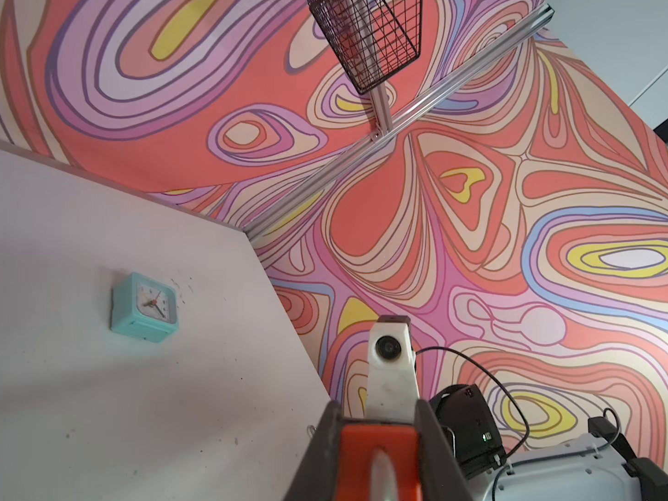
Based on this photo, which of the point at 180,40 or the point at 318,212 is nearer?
the point at 180,40

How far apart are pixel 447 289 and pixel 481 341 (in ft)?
0.432

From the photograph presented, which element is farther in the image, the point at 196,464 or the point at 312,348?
the point at 312,348

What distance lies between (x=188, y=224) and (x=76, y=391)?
358 millimetres

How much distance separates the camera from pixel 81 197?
0.444 meters

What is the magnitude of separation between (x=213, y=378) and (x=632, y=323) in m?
0.806

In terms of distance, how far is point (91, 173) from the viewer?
484 mm

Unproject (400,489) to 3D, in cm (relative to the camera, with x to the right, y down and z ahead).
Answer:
(1.5, 5.0, 6.8)

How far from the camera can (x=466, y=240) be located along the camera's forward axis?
70.9 cm

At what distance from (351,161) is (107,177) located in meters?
0.500

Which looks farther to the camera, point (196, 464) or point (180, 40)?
point (180, 40)

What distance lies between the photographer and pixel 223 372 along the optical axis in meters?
0.470

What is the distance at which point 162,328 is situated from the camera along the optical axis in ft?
1.284

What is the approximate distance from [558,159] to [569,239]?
0.182m

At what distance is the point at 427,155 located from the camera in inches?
30.36

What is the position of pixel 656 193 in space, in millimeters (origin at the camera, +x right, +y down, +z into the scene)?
(716, -119, 592)

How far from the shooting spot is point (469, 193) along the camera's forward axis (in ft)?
2.369

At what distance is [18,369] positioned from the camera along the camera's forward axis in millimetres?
284

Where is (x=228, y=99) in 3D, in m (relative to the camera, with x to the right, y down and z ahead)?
(-0.168, -0.233, 0.531)

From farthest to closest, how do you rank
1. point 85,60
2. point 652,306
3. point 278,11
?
1. point 652,306
2. point 278,11
3. point 85,60

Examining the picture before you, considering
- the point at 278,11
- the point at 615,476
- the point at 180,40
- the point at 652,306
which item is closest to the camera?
the point at 615,476

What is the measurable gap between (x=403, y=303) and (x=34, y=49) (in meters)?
0.691

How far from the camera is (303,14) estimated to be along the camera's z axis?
0.474 metres
